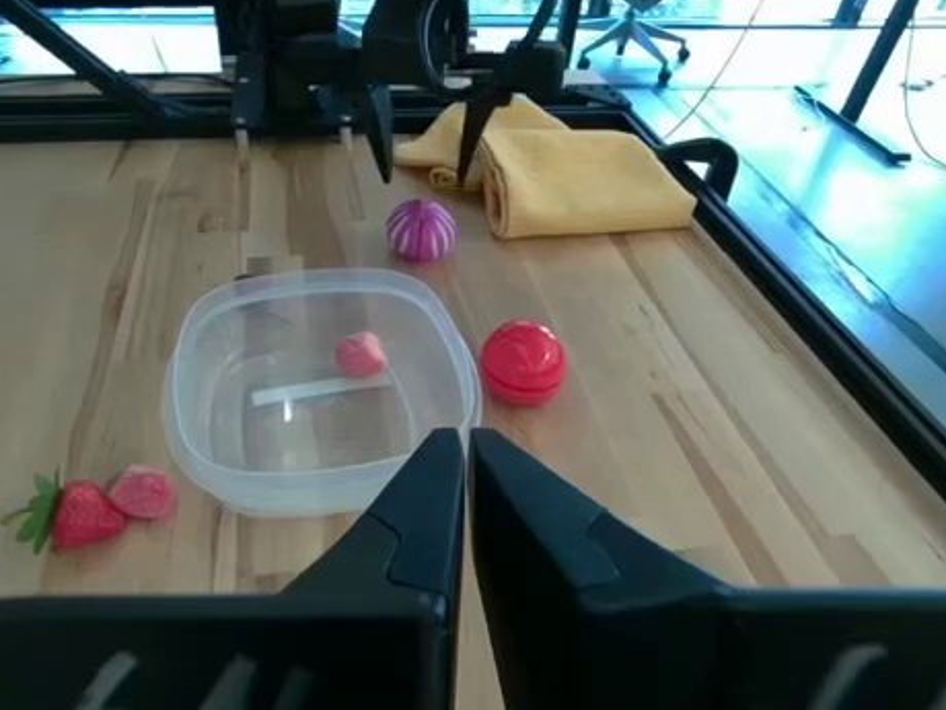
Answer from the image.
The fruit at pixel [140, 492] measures 3.4 centimeters across.
